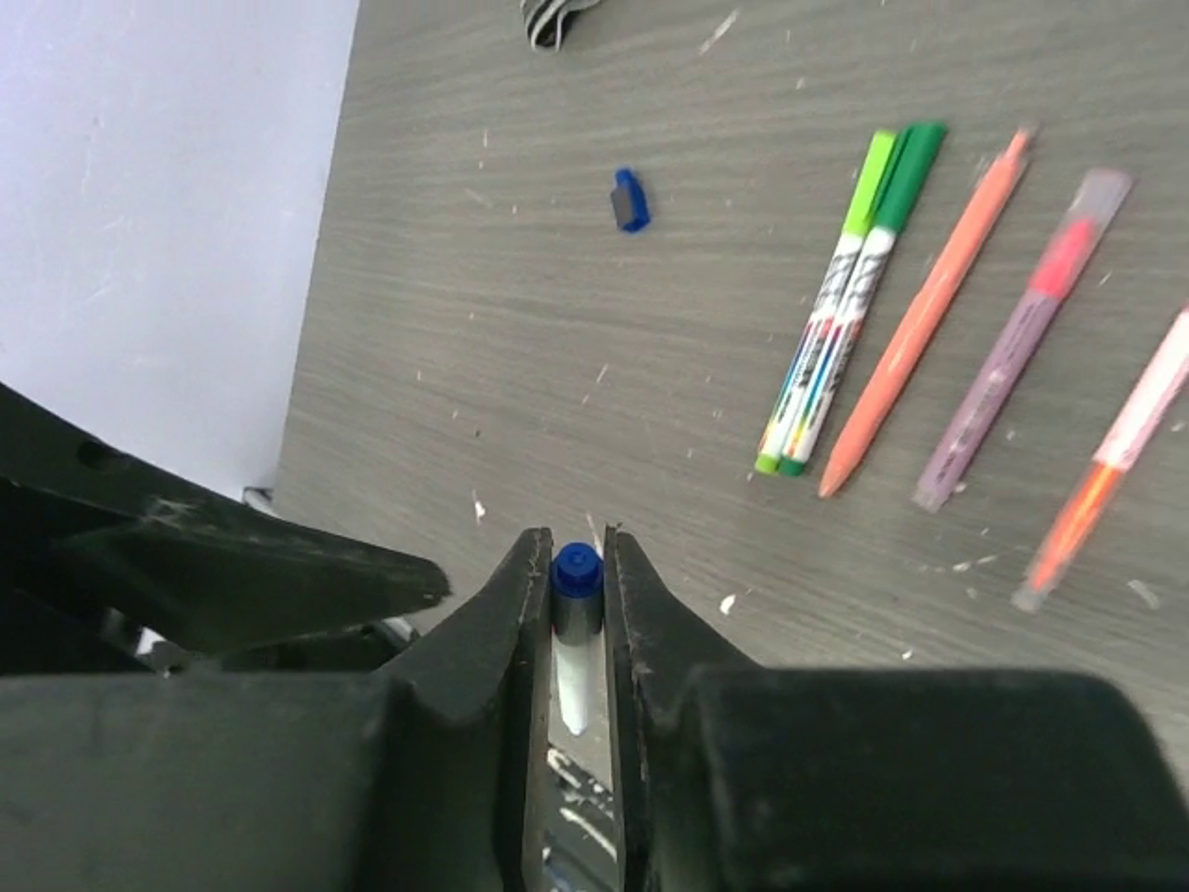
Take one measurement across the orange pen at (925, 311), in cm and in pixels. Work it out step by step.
Real span: about 14.4 cm
Edge pixels: (822, 497), (1027, 131)
Span in the image = sqrt((1027 - 822)^2 + (497 - 131)^2) = 420 px
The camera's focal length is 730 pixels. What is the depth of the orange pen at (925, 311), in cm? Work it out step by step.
Depth = focal length * real span / span in the image = 730 * 14.4 / 420 = 25.0 cm
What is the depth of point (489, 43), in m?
0.485
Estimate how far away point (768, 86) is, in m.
0.325
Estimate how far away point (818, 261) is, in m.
0.302
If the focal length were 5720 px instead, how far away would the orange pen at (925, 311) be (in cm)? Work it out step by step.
Depth = focal length * real span / span in the image = 5720 * 14.4 / 420 = 196.1 cm
